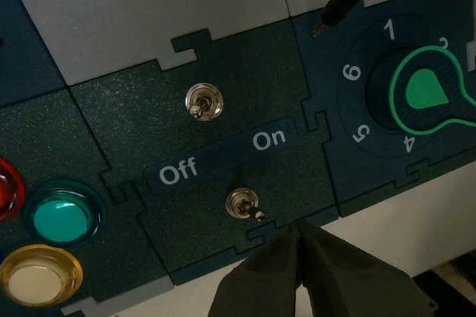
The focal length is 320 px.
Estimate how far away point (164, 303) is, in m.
0.27
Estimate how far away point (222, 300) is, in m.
0.07
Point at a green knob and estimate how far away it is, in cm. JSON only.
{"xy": [427, 89], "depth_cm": 15.2}
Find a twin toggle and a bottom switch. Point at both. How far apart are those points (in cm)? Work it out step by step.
Twin toggle: at (203, 101), depth ≈ 14.7 cm
Bottom switch: at (242, 205), depth ≈ 16.2 cm
Difference across the image ≈ 5.2 cm
Depth difference = 16.2 - 14.7 = 1.5 cm
Total distance = sqrt(difference across the image^2 + depth difference^2) = sqrt(5.2^2 + 1.5^2) = 5.4 cm
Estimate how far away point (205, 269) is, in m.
0.17
